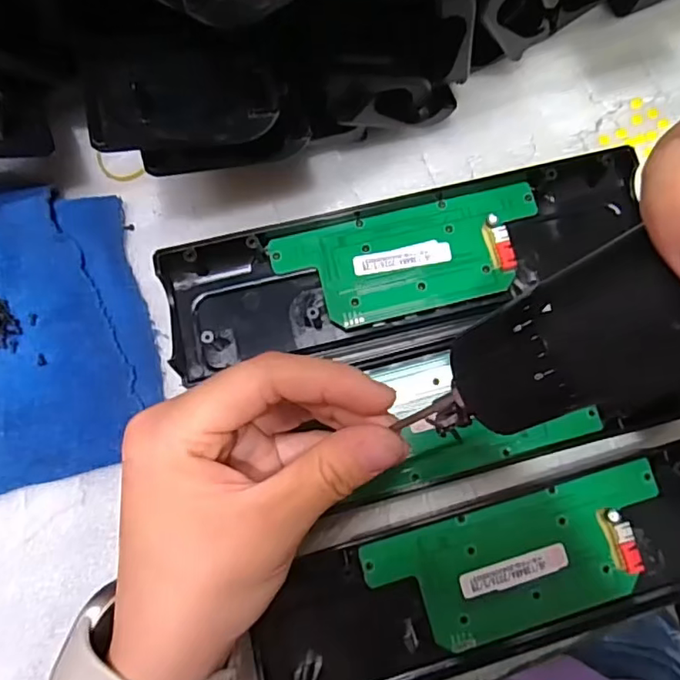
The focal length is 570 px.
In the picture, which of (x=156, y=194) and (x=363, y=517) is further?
(x=156, y=194)

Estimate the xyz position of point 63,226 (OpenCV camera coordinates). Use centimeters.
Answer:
(-13.7, -5.7, 29.3)

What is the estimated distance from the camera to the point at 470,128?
0.311 metres

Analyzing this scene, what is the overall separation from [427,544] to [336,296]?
0.123 metres

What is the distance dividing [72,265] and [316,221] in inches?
4.85

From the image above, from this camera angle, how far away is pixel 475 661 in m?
0.248

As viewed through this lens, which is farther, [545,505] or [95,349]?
[95,349]

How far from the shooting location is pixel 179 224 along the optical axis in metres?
0.306

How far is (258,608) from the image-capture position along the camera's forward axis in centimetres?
18.6

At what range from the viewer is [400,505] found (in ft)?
0.877

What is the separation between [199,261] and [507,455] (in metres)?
0.178

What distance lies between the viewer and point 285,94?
0.770 feet

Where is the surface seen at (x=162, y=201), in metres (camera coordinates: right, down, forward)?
(-0.094, -0.075, 0.310)

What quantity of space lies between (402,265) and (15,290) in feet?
0.637

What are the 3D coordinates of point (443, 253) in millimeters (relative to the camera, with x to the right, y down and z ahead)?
(53, -44, 283)

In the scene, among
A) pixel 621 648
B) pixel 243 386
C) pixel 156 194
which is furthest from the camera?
pixel 621 648

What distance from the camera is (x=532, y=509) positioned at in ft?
0.825

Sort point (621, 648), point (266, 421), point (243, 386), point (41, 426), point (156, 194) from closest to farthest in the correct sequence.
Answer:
point (243, 386) → point (266, 421) → point (41, 426) → point (156, 194) → point (621, 648)

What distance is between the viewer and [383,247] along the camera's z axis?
11.27 inches

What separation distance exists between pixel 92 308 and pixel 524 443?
8.64 inches

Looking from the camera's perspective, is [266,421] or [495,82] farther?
[495,82]

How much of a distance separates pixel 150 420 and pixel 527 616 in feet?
0.593

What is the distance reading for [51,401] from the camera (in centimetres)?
28.3
